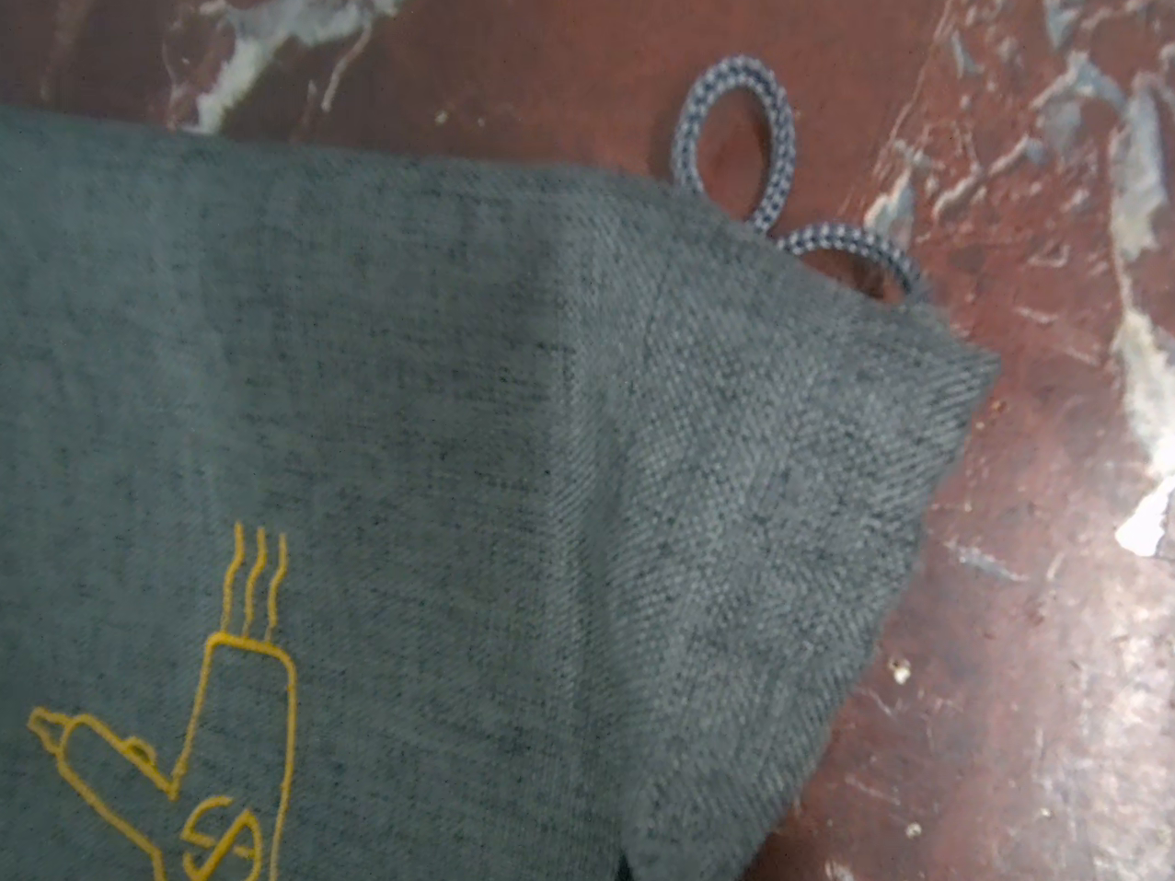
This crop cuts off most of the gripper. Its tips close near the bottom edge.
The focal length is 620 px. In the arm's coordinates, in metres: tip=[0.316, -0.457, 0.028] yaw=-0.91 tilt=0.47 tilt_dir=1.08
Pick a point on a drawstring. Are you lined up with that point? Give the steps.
Drawstring: pixel (740, 71)
Spot straight below the gripper: (679, 828)
Error right in the image: about 0.011 m
Error up in the image: about 0.112 m
Image right, in the arm's axes = (cos(yaw), sin(yaw)) = (cos(-0.91), sin(-0.91)) = (0.614, -0.790)
Image up, in the arm's axes = (-sin(yaw), cos(yaw)) = (0.790, 0.614)
Move = error right * image right + error up * image up = 0.011 * (0.614, -0.790) + 0.112 * (0.790, 0.614) = (0.095, 0.060) m
Target = tip + move = (0.316, -0.457) + (0.095, 0.060) = (0.411, -0.397) m
Distance to move = sqrt(0.095^2 + 0.060^2) = 0.112 m
Lined up (within 0.02 m)? 0.112 >= 0.02, so no
